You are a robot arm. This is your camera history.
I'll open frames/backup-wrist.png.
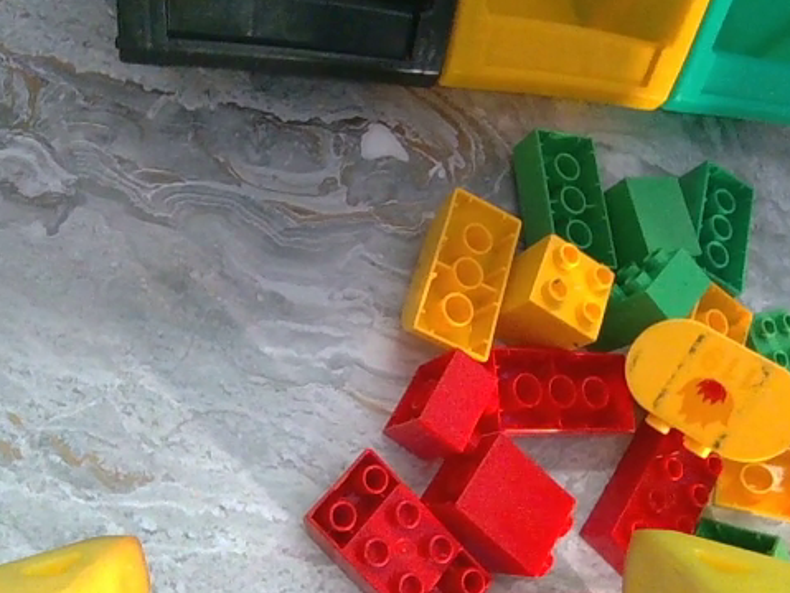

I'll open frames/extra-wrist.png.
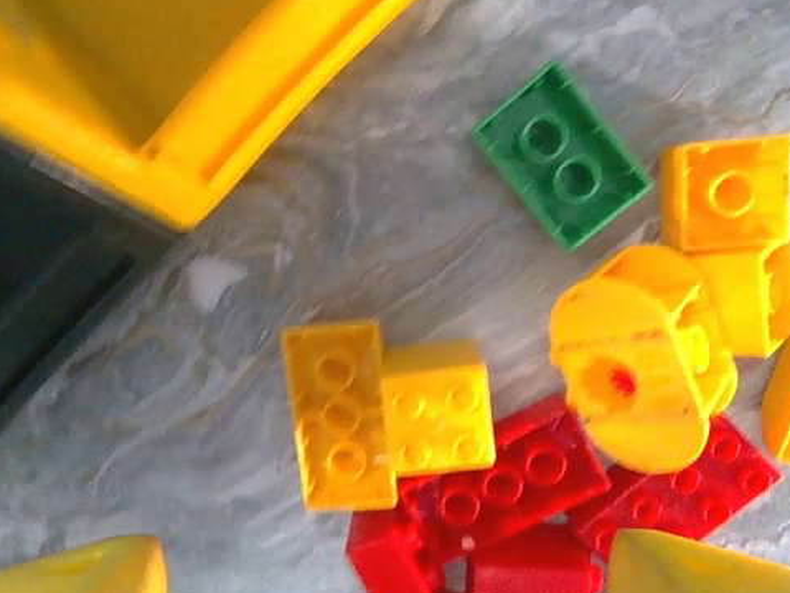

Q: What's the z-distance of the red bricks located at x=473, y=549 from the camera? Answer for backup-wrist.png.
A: Roughly 225 millimeters.
